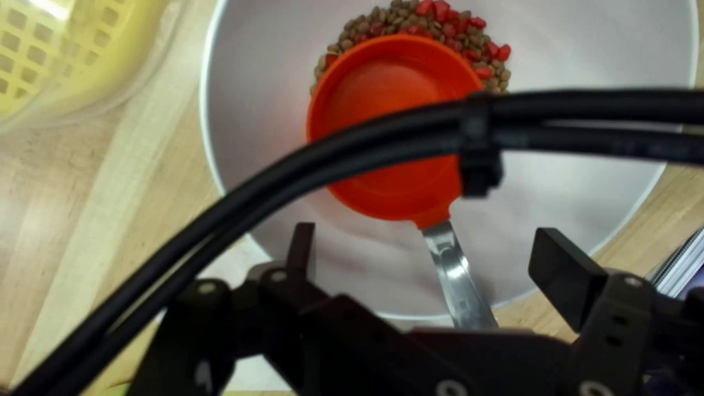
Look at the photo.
Distance of the red scoop at pixel x=404, y=189 from camera < 40 cm? Yes.
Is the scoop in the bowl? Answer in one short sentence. Yes, the scoop is in the bowl.
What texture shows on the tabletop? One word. Woodgrain
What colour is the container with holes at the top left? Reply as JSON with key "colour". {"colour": "yellow"}
